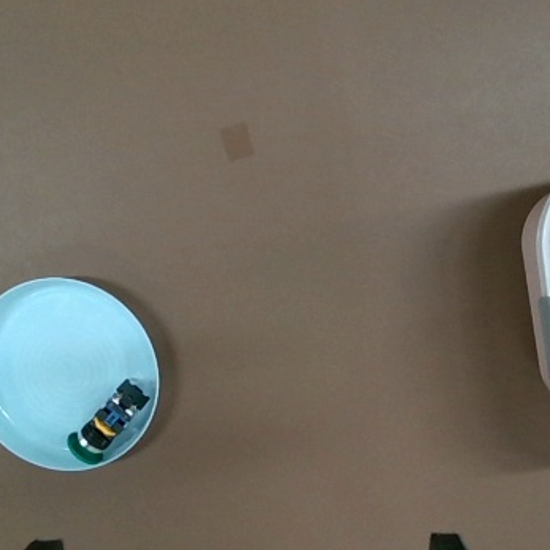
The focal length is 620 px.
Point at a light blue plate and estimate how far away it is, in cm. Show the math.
Pixel: (54, 346)
Opposite edges: (62, 279), (62, 469)
Span in pixels = 469 − 279 = 190 px
Real span ≈ 18.1 cm
Distance from the camera = focal length × real span ÷ span in pixels = 620 × 18.1 ÷ 190 = 59.1 cm
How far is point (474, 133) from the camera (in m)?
0.525
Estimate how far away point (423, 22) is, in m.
0.514
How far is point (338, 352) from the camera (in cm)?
56.4
